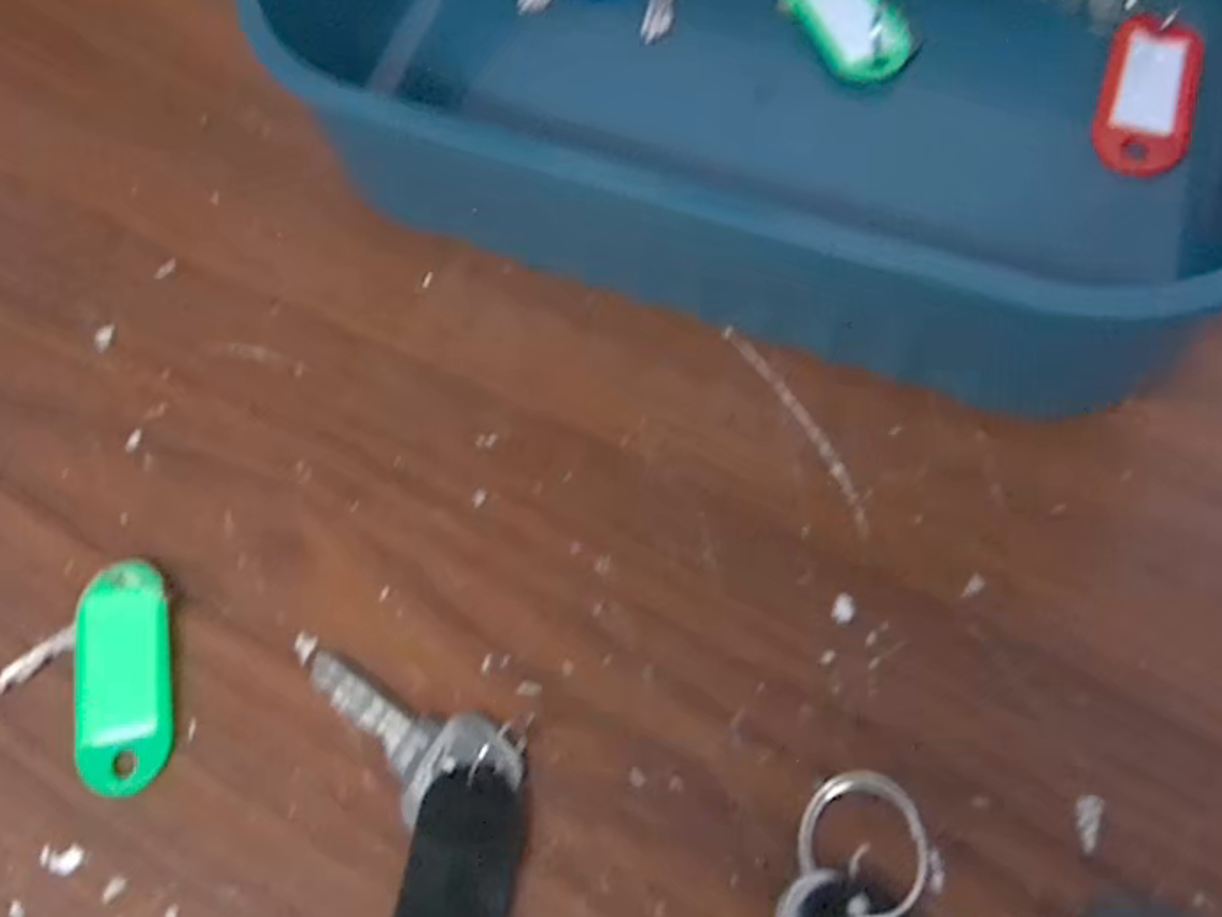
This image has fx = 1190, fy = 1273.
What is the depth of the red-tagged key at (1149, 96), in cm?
31.9
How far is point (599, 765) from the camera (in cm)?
25.6
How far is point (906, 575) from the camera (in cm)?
26.6
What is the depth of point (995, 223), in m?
0.307
